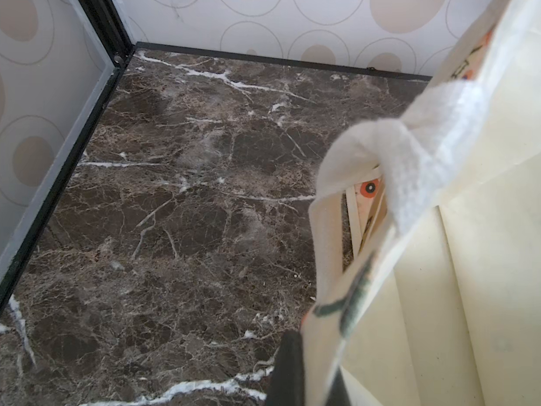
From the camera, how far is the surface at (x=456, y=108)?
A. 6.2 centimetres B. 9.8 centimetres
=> A.
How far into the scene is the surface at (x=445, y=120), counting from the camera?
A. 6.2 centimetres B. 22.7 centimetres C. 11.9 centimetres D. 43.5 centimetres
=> A.
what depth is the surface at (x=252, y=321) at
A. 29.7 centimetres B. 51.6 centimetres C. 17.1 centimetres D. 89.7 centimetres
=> A.
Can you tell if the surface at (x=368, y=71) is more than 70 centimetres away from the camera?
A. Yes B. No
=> B.
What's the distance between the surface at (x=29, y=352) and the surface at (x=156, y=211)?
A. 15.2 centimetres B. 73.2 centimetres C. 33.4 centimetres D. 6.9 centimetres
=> A.
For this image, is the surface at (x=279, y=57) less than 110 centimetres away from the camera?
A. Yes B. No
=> A.
